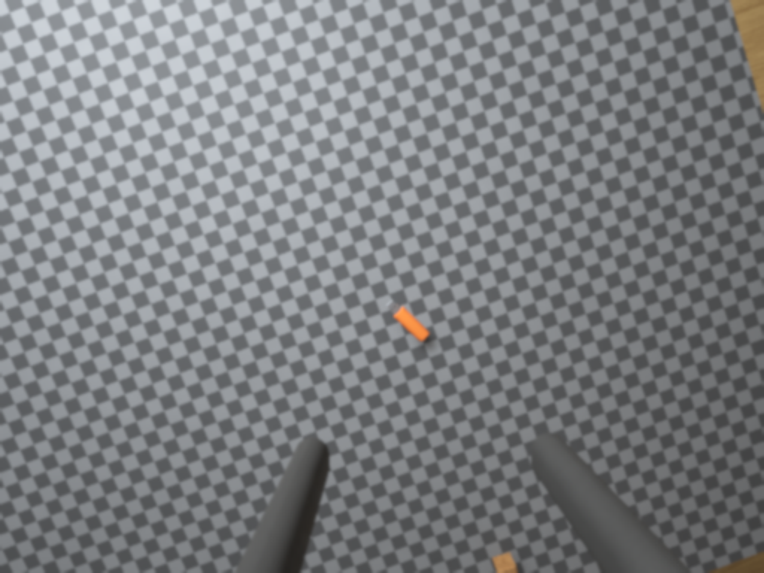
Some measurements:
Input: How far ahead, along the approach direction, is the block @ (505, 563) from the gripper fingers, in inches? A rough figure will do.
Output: About 9 in, forward only.
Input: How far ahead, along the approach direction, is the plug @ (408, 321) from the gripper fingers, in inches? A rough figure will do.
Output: About 9 in, forward only.
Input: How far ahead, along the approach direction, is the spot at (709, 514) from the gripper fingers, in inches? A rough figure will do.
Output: About 10 in, forward only.
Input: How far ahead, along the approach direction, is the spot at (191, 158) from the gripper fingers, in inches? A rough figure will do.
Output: About 9 in, forward only.
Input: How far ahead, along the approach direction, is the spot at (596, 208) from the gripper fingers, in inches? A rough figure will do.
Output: About 10 in, forward only.
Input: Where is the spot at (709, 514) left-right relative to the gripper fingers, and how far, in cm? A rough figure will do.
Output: 32 cm right, more or less.
